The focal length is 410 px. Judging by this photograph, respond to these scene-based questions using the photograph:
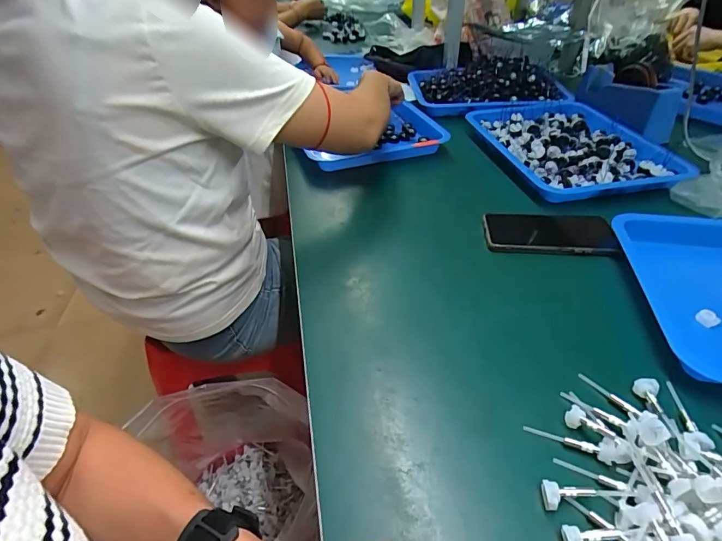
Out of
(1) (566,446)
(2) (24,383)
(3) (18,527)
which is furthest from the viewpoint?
(1) (566,446)

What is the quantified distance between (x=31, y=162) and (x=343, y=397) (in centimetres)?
45.9

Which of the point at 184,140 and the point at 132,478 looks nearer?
the point at 132,478

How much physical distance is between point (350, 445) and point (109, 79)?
41.5cm

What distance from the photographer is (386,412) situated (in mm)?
367

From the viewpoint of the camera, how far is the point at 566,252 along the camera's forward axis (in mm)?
526

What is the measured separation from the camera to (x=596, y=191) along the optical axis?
0.604m

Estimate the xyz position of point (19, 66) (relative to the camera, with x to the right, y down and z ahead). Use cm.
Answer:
(-35.7, -21.3, 43.2)

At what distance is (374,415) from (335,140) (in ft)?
1.380

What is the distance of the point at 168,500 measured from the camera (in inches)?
11.40

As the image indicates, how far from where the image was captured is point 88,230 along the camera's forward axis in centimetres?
50.5

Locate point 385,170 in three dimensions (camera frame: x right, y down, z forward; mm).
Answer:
(42, -172, 710)

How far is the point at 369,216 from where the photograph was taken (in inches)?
23.82

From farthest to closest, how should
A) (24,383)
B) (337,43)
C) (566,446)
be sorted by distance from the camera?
(337,43), (566,446), (24,383)

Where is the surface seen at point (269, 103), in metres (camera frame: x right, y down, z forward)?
(-0.106, -0.193, 0.477)

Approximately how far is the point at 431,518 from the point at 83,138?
0.482m

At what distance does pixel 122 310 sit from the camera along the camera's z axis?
0.608 m

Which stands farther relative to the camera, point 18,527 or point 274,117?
point 274,117

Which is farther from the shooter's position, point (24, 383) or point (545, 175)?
point (545, 175)

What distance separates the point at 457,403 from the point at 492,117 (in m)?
0.619

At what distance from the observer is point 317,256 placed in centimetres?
55.2

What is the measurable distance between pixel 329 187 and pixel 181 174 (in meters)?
0.238

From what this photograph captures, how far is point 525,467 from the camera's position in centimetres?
33.0
